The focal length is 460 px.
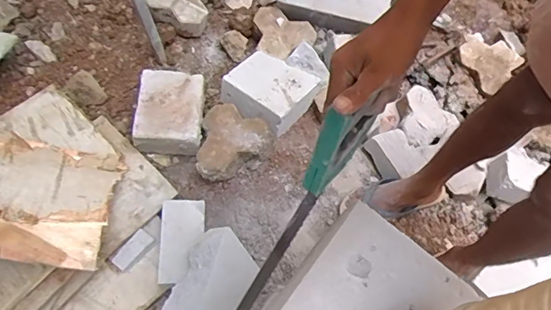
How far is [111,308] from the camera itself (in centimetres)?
103.2

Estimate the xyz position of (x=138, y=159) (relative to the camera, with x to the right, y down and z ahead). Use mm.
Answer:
(-351, 12, 1175)

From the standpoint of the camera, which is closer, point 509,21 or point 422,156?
point 422,156

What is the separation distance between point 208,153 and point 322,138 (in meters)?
0.750

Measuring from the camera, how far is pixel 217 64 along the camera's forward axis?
4.536 ft

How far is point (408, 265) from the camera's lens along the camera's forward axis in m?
0.446

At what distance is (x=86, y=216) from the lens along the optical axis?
101.0 cm

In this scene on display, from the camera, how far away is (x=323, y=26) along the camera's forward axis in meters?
1.426

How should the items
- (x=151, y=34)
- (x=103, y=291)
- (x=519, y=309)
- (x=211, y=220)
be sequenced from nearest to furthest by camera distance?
(x=519, y=309) → (x=103, y=291) → (x=211, y=220) → (x=151, y=34)

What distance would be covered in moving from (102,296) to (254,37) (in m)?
0.853

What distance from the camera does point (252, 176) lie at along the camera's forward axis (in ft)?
3.831

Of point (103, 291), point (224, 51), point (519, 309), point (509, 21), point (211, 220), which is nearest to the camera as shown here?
point (519, 309)

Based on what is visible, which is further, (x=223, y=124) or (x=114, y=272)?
(x=223, y=124)

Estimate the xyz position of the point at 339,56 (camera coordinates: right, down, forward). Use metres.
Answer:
(0.064, -0.098, 0.455)

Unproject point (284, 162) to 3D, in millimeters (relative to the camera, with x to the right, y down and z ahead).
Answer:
(22, 18, 1171)

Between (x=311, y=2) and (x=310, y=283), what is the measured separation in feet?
3.767

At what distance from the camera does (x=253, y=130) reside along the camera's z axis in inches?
45.37

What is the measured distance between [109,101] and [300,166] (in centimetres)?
55.4

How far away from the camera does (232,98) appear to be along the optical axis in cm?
122.6

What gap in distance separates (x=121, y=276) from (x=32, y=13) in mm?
793

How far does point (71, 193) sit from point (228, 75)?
48.8 cm

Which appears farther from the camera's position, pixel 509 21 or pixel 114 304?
pixel 509 21

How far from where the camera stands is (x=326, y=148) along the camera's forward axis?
45.4cm
